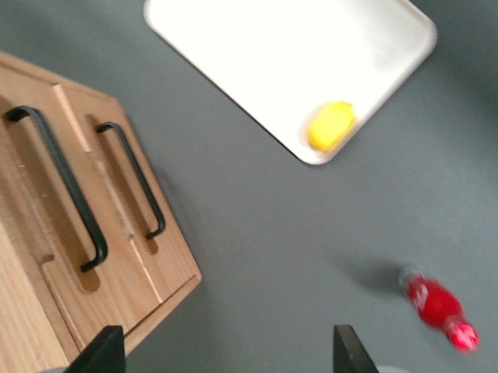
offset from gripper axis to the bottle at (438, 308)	right by 24.1 cm, then down by 10.2 cm
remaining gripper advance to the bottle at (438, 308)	26.6 cm
